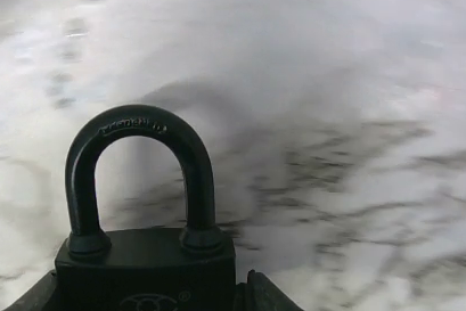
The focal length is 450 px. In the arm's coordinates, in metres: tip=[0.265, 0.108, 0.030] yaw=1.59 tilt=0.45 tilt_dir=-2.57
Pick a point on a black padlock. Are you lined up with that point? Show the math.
Black padlock: pixel (147, 293)
Spot straight below the gripper: (164, 281)
Offset right in the picture ≈ 0.001 m
Offset up in the picture ≈ 0.011 m (measured in the arm's xy plane; from this camera angle, the point appears below the landing spot)
Picture right, in the arm's axes = (cos(yaw), sin(yaw)) = (cos(1.59), sin(1.59)) = (-0.019, 1.000)
Picture up, in the arm's axes = (-sin(yaw), cos(yaw)) = (-1.000, -0.019)
Move = offset right × picture right + offset up × picture up = 0.001 × (-0.019, 1.000) + 0.011 × (-1.000, -0.019) = (-0.011, 0.001) m
New position = tip + move = (0.265, 0.108) + (-0.011, 0.001) = (0.254, 0.109) m
Length of the move = √((-0.011)² + 0.001²) = 0.011 m
Lined up (within 0.02 m)? 0.011 < 0.02, so yes
